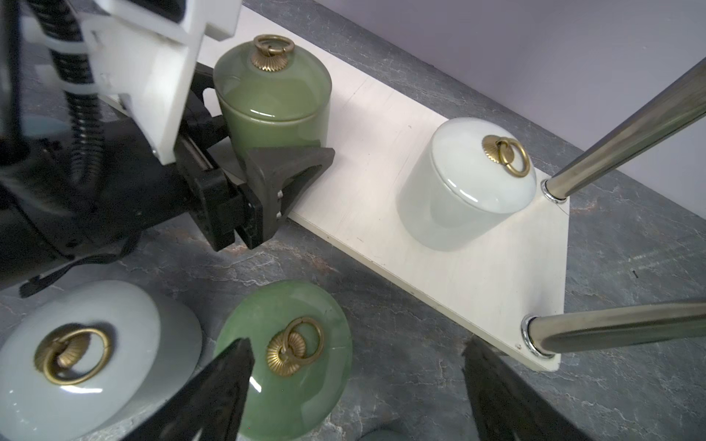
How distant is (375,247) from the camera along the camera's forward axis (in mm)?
208

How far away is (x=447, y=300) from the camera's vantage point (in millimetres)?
200

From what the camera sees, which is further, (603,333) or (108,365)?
(603,333)

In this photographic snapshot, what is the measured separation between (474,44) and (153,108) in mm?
469

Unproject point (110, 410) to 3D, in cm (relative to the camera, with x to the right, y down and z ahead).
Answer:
(-12.0, 9.0, 12.1)

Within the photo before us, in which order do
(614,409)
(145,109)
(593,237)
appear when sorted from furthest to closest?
(593,237) > (614,409) > (145,109)

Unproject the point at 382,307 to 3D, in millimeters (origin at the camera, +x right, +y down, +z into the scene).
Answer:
(29, 88, 252)

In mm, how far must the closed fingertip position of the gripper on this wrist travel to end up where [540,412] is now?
57

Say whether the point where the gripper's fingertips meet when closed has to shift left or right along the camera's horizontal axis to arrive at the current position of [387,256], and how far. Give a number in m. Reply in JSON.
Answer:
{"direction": "right", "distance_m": 0.027}

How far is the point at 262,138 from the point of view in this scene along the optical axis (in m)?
0.144

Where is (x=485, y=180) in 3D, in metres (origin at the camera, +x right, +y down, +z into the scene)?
(0.079, -0.019, 0.149)

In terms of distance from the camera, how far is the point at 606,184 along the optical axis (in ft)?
1.335

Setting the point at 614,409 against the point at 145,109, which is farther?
the point at 614,409

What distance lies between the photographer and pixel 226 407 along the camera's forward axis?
0.081 m

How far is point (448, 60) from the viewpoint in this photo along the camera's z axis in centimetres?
44.3

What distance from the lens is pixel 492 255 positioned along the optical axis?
0.226 metres

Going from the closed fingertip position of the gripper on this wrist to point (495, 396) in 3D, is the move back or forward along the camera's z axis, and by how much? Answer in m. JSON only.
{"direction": "back", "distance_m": 0.020}

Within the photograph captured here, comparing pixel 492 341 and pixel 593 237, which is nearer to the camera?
pixel 492 341

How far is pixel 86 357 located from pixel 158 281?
0.105 meters

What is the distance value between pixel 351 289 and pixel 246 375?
16.5cm

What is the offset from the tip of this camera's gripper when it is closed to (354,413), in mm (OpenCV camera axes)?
(-1, 106, 114)

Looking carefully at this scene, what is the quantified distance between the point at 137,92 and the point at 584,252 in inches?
18.63

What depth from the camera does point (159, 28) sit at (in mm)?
86

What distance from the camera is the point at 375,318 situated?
246 millimetres

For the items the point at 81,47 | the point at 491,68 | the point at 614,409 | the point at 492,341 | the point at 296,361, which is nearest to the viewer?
the point at 81,47

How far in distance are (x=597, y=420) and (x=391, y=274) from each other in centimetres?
25.7

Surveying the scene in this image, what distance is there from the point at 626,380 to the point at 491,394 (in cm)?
33.5
